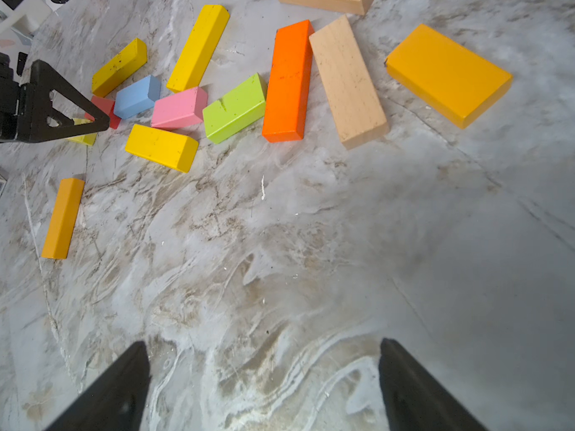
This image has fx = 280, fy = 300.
The orange bar at (289, 82) is to the right of the end effector, true?
Yep.
What translation, sideways and vertical only, points the jaws at the yellow bar at (213, 16) (cm)?
left 5.4, then up 11.0
Which direction along the image's vertical axis must the gripper shift to point at the orange bar at (289, 82)?
up
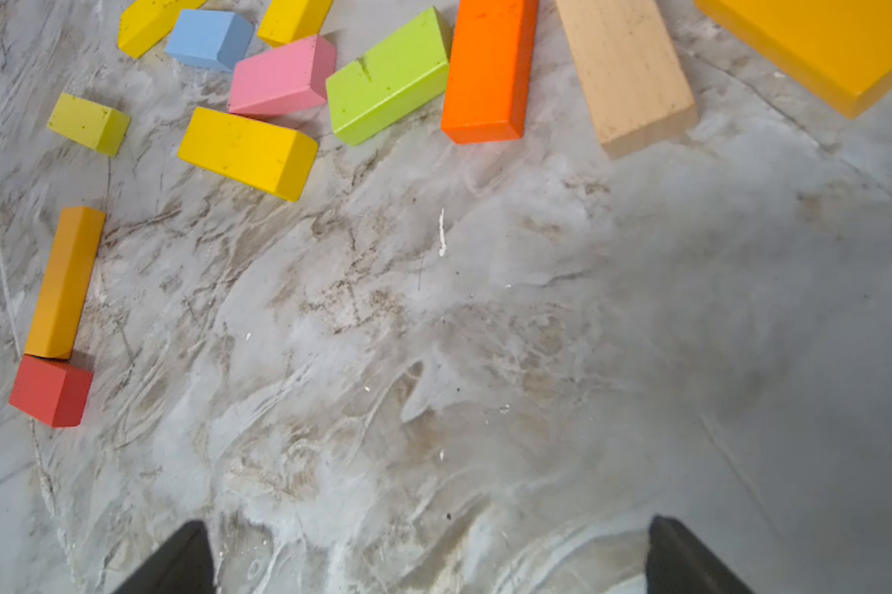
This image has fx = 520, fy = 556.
The green block at (393, 81) is to the right of the end effector, true?
Nope.
What translation, sideways and vertical only, points the jaws at the pink block at (280, 77) (cm)?
left 7.8, then up 4.4
Which direction along the image's vertical axis must the gripper shift to point at the green block at (393, 81)?
up
